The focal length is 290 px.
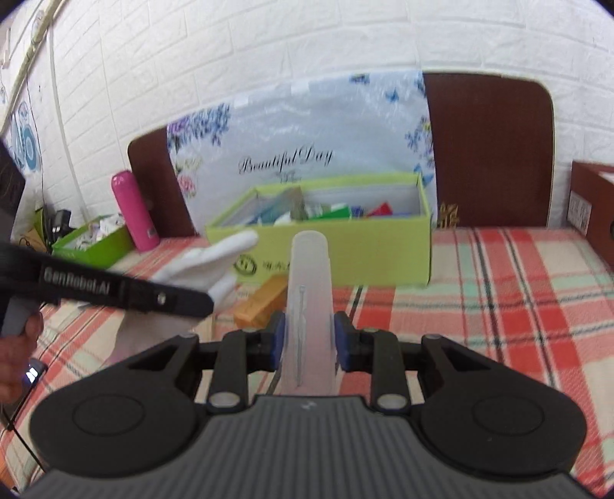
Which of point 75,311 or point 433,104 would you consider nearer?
point 433,104

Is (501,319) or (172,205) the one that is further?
(172,205)

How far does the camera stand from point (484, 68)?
11.84 inches

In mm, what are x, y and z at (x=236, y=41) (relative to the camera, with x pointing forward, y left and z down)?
(390, 124, -363)

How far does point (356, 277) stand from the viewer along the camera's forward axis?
0.329m

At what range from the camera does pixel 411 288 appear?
31.3 cm

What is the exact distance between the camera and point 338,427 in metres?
0.048

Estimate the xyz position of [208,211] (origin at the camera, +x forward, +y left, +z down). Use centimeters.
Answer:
(55.7, 20.4, -7.8)

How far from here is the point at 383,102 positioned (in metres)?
0.363

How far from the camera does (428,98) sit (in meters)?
0.339

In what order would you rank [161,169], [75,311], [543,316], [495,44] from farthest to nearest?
[161,169] > [75,311] > [495,44] > [543,316]

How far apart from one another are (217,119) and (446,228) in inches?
17.02

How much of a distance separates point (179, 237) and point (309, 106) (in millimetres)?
427

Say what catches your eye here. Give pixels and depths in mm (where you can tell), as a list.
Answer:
- clear plastic tube (309, 276)
- table (518, 292): 257 mm

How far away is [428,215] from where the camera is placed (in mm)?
269

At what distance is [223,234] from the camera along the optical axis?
351 mm

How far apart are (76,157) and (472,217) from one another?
42.29 inches

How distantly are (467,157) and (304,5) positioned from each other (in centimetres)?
35.1
